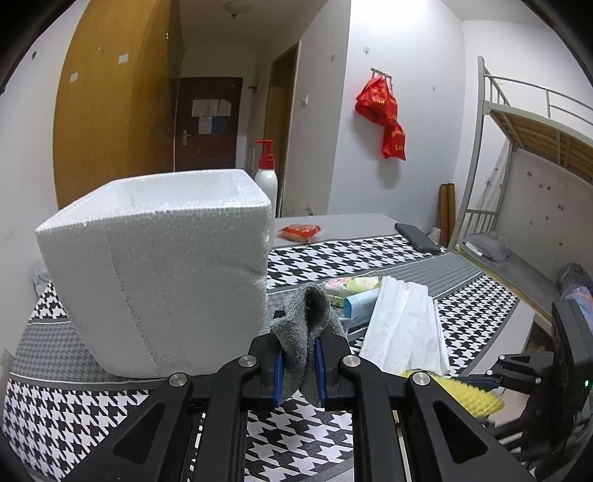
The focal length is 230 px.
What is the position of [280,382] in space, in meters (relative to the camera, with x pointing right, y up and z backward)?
(-0.006, -0.045, -0.075)

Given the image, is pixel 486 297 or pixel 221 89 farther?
pixel 221 89

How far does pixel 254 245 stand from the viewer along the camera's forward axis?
0.140m

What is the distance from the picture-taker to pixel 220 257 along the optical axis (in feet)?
0.443

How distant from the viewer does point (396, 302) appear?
244mm

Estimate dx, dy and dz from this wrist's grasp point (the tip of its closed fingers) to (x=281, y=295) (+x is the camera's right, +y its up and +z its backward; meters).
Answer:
(-0.023, -0.017, -0.184)

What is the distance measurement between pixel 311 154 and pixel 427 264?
1438mm

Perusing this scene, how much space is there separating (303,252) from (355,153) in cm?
125.2

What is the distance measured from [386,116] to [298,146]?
2.709 ft

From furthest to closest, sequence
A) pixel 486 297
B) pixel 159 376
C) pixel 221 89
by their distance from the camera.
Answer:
pixel 221 89 > pixel 486 297 > pixel 159 376

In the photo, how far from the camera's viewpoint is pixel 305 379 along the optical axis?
0.318 ft

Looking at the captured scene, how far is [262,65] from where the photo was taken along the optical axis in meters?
2.400

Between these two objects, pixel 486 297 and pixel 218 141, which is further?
pixel 218 141

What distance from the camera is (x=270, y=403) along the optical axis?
0.212 feet

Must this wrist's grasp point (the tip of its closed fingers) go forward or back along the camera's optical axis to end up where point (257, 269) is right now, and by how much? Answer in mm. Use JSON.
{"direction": "forward", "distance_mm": 20}

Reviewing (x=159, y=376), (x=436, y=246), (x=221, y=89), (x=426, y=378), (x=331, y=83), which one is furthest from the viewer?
(x=221, y=89)

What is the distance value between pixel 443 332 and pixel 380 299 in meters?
0.125

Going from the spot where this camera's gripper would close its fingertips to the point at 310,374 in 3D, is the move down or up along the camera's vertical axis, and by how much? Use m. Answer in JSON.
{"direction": "down", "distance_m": 0.018}

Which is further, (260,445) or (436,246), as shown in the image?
(436,246)

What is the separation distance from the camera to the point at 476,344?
239 millimetres

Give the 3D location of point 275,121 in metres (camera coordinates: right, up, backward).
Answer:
(-0.280, 1.673, -2.426)

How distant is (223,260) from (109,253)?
7.6 cm

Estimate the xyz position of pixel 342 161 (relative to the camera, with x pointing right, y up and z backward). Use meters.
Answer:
(0.292, 0.641, -1.392)

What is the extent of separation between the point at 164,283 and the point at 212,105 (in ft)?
12.781

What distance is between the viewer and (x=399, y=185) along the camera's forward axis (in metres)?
1.691

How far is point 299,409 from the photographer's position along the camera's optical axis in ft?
0.563

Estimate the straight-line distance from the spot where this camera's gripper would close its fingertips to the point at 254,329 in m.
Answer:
0.060
